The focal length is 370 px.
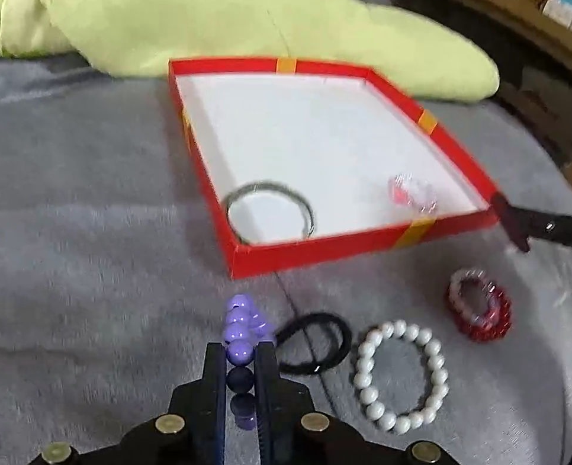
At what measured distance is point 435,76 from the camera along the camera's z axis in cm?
48.6

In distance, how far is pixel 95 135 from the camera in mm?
284

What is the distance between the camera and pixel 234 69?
0.384m

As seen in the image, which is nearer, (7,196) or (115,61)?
(7,196)

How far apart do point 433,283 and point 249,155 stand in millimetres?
176

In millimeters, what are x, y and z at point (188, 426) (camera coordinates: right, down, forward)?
(-20, 42, 68)

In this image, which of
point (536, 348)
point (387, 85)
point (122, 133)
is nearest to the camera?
point (536, 348)

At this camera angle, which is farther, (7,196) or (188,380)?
(7,196)

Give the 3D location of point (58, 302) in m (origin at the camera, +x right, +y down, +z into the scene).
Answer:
(-0.128, 0.039, 0.174)

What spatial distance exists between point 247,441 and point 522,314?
0.784ft

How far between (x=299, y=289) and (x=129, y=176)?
0.153 metres

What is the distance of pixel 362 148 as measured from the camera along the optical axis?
0.338 metres

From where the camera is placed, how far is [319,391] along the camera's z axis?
0.178m

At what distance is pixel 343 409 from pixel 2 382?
180 millimetres

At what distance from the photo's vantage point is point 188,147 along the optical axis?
0.289 metres

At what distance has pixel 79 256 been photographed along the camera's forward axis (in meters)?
0.198

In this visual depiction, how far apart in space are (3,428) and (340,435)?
0.536 ft

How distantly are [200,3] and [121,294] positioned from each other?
12.99 inches

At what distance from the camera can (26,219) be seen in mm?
205

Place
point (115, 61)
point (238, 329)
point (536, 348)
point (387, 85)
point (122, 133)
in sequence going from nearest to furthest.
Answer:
point (238, 329) < point (536, 348) < point (122, 133) < point (115, 61) < point (387, 85)

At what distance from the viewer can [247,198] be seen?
0.856ft

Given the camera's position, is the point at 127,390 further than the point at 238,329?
Yes

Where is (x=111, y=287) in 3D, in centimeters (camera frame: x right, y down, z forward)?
(-10.0, 3.1, 19.1)
